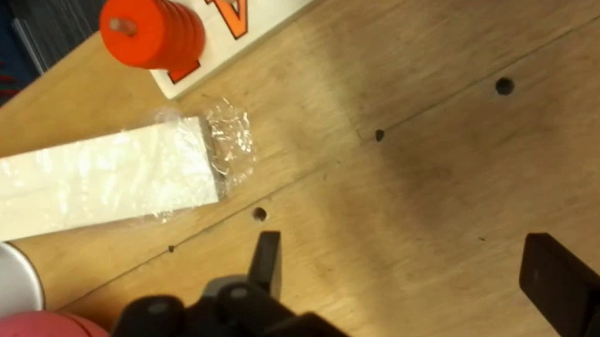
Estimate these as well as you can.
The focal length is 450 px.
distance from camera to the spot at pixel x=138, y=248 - 12 inches
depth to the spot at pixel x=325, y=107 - 10 inches
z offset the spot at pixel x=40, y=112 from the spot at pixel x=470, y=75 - 3 inches
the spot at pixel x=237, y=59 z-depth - 10 inches
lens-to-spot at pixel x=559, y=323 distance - 5 inches
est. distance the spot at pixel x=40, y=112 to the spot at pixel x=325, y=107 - 8 inches
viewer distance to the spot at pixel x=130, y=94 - 12 inches
